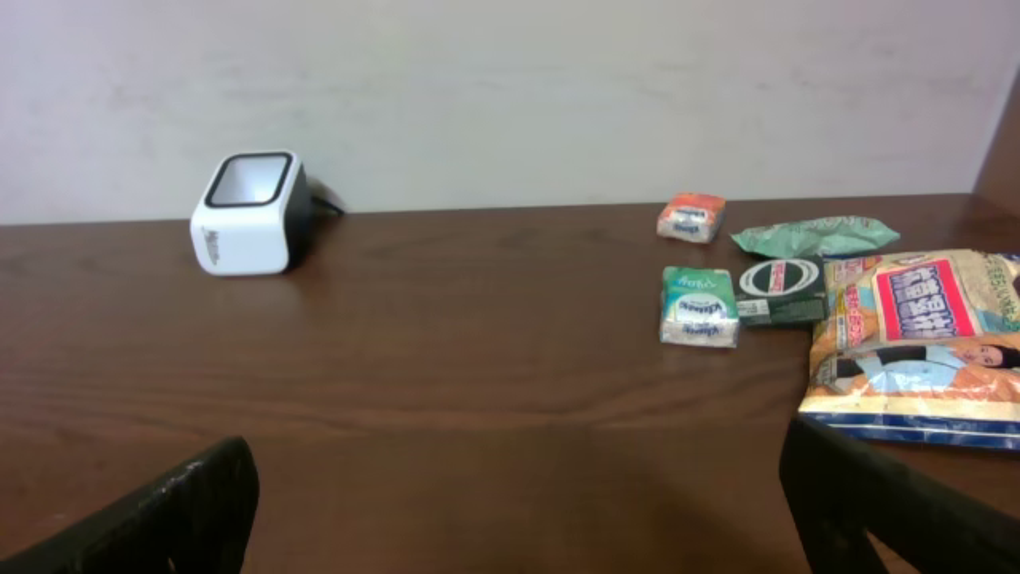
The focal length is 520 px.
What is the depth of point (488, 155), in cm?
58.6
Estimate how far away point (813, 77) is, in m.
0.55
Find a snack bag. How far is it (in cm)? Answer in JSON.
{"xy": [692, 214], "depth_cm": 51.8}
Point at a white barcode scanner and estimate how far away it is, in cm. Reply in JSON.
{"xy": [252, 212], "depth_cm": 46.9}
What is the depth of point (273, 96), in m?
0.55
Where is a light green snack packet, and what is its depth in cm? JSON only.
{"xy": [831, 236], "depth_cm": 47.8}
